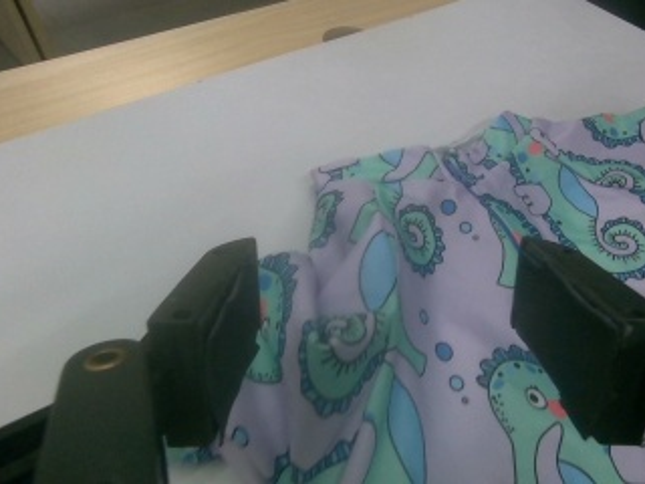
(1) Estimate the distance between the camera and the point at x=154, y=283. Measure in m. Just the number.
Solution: 0.197
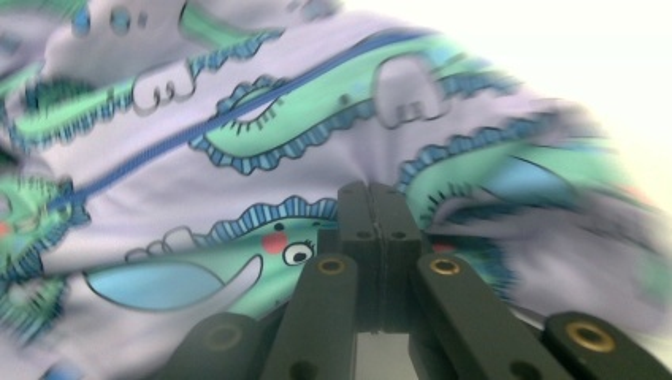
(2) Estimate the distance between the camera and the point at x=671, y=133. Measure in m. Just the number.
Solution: 0.160
